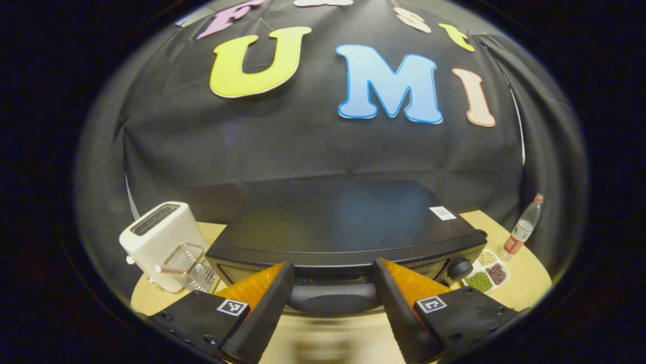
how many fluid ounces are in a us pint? there are 16 us fluid ounces in a us pint.
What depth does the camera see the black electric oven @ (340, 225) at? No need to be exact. Approx. 20 centimeters
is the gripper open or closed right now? the gripper is open, with a gap between its two fingers.
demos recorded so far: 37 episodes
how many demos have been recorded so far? 37 episodes have been recorded so far.
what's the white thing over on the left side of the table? a white toaster
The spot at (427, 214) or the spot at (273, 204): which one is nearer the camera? The spot at (427, 214)
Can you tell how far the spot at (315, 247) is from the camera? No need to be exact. Approx. 16 centimeters
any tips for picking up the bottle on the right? grip it gently around the middle and keep it upright so it doesn't tip over or get squashed.
